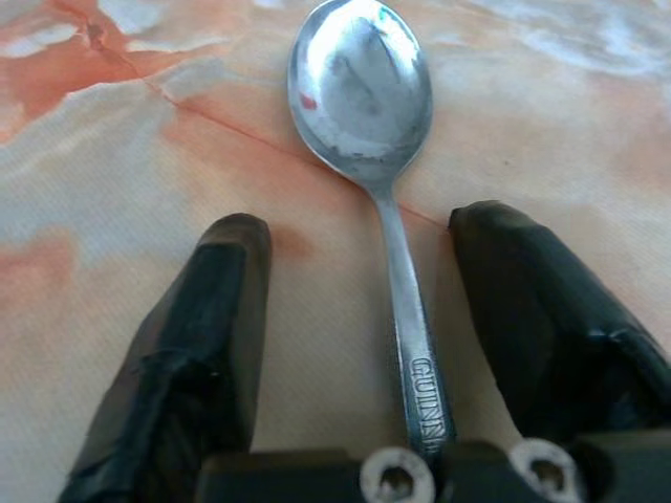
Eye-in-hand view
how far the single shiny silver teaspoon at (370, 157) from pixel (265, 36)
No need to be exact.
Answer:
Roughly 3 in in a straight line.
Checking: how far is pixel (455, 63) from pixel (625, 256)? No need to be exact.
Answer:
About 3 in apart.
Not the pixel distance, the real one: how far is pixel (263, 17) from pixel (366, 21)? No need to be exact.
Answer:
2 in or so.
Check if the single shiny silver teaspoon at (370, 157) is closer to camera than pixel (455, 63).
Answer:
yes
Which is the closer of the two, pixel (265, 36) or pixel (366, 21)?
Answer:
Should be pixel (366, 21).
